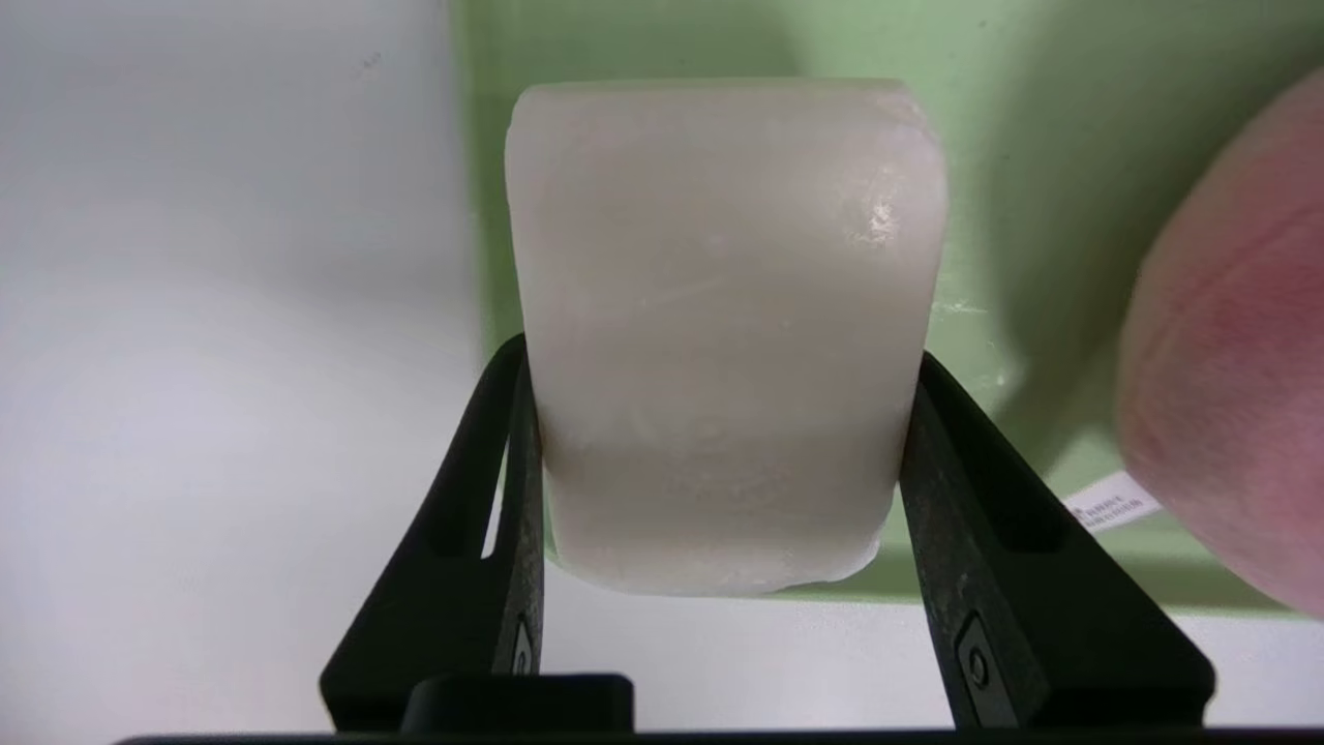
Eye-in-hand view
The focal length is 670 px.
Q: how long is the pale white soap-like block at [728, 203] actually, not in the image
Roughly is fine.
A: 9 cm.
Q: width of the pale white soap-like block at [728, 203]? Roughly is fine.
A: 6 cm.
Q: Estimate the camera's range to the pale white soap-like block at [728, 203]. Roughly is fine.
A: 10 cm.
